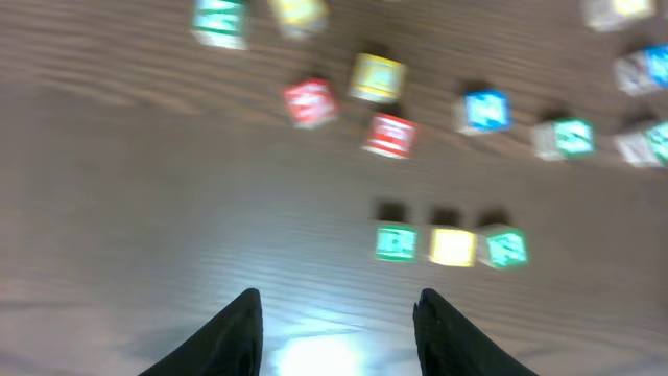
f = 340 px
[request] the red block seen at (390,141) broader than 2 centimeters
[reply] Yes
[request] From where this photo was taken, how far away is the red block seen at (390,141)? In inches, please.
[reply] The camera is 11.1 inches from the red block seen at (390,141).
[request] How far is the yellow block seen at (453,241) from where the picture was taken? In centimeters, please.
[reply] I'd estimate 28.8 centimeters.
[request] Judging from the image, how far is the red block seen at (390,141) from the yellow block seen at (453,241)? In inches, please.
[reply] Roughly 4.0 inches in a straight line.
